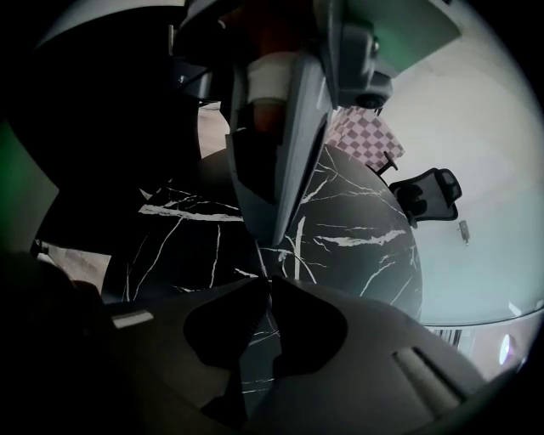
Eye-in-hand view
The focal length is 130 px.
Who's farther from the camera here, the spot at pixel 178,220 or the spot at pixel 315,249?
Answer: spot at pixel 315,249
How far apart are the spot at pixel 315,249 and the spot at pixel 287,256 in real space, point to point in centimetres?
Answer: 4
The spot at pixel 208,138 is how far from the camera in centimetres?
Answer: 93
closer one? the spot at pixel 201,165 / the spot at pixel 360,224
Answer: spot at pixel 201,165
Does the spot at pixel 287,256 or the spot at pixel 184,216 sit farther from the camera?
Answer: spot at pixel 287,256
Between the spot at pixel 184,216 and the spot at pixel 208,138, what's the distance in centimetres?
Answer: 114
